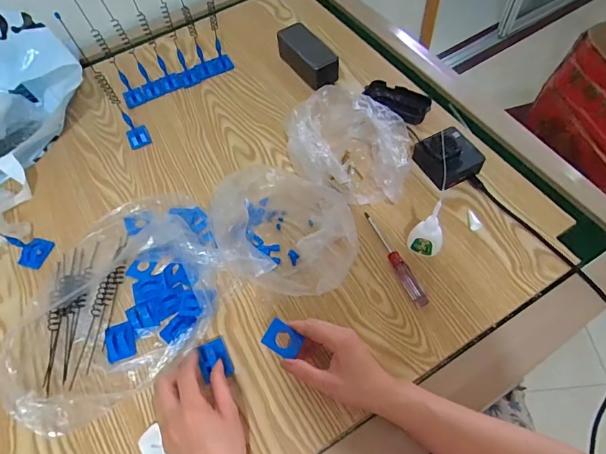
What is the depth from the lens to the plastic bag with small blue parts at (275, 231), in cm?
53.4
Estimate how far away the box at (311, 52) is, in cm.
72.4
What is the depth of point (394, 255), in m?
0.526
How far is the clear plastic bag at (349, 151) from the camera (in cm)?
59.3
